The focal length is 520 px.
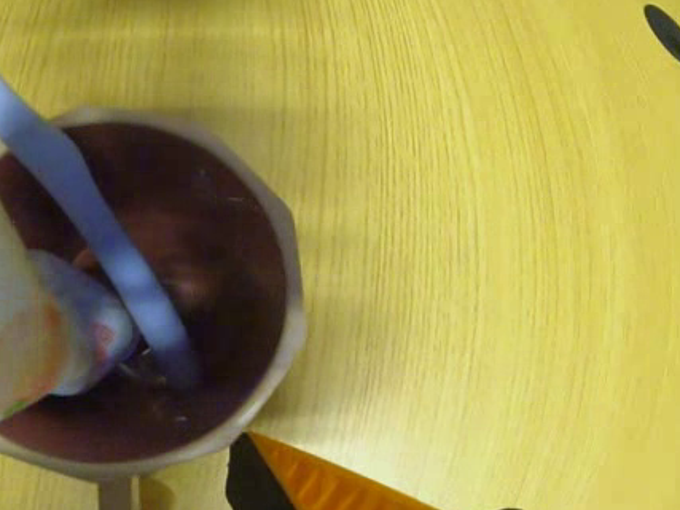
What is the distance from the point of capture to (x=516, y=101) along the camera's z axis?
0.788ft

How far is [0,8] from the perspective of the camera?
18.4 cm

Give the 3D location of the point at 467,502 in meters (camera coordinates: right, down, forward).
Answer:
(0.070, 0.117, 0.200)

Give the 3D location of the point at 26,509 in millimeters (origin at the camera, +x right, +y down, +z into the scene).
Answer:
(-108, 119, 152)

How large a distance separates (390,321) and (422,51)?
140 millimetres

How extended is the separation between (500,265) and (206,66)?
0.525 ft

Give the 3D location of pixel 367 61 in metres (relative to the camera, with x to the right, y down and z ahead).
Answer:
(0.019, -0.096, 0.222)

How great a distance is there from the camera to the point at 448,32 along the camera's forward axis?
23.9 cm

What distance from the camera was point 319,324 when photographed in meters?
0.194

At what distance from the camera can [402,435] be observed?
0.196m

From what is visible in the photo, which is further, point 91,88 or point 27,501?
point 91,88

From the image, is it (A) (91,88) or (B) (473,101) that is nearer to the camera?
(A) (91,88)

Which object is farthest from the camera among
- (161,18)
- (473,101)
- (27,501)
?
(473,101)

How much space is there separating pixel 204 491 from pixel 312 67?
0.201 meters

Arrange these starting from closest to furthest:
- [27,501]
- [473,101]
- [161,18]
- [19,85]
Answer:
[27,501] → [19,85] → [161,18] → [473,101]

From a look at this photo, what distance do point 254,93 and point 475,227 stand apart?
11.4 centimetres

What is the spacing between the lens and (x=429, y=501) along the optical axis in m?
0.195

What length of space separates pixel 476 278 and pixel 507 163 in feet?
0.201

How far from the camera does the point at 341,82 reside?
216 mm

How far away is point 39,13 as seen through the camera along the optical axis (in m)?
0.188

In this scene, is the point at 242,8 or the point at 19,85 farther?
the point at 242,8

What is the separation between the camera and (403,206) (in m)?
0.212

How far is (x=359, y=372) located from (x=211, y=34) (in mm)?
173
